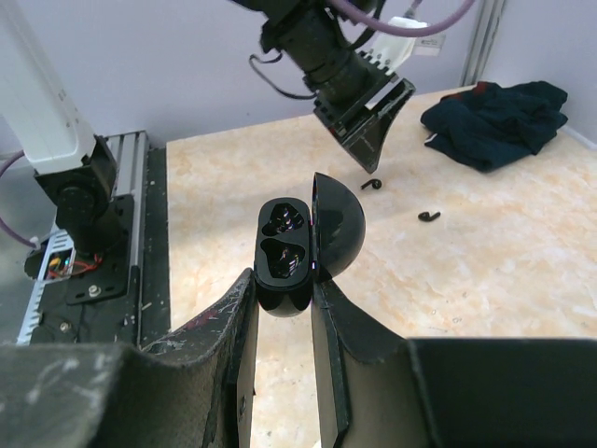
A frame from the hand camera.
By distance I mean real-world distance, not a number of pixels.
point-to-point distance point column 88, row 399–point column 149, row 287 = 18.7 inches
depth at point column 280, row 427 = 13.3 inches
point column 225, row 203 → point column 193, row 270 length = 5.2 inches
measured depth of point column 291, row 390 = 14.1 inches
viewer distance to point column 149, row 287 = 18.5 inches
d(point column 280, row 427, point column 291, row 390) = 1.4 inches
